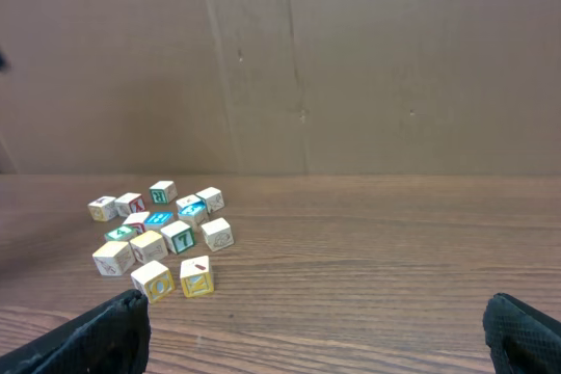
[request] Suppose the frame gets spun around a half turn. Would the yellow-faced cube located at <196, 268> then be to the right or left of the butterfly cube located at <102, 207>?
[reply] left
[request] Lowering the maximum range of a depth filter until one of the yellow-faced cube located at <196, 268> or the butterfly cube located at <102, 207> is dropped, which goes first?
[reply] the butterfly cube
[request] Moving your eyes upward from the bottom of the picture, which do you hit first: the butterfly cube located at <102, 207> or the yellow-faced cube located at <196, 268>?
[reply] the yellow-faced cube
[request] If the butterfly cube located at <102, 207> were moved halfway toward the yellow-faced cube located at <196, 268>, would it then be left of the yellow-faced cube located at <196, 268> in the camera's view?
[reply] yes
